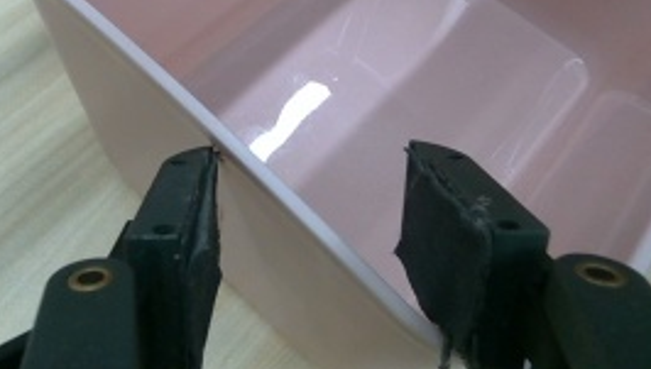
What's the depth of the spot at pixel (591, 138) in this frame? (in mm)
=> Approx. 255 mm.
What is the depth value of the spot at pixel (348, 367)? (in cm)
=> Approx. 16.2 cm.
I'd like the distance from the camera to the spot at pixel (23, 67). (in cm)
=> Approx. 23.2 cm.
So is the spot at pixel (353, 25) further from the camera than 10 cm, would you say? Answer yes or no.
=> Yes.
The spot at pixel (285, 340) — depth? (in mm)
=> Approx. 206 mm.
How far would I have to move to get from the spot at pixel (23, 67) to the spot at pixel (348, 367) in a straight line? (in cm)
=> Approx. 19.6 cm.
